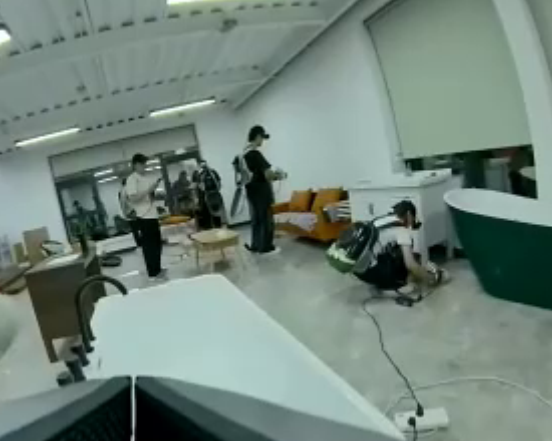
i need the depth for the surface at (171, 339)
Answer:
Estimated at 104 centimeters.
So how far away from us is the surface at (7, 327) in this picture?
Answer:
Somewhere near 19 centimeters.
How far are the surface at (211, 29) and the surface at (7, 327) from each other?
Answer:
They're about 329 centimeters apart.
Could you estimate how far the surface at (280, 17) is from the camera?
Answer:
That's 311 centimeters.
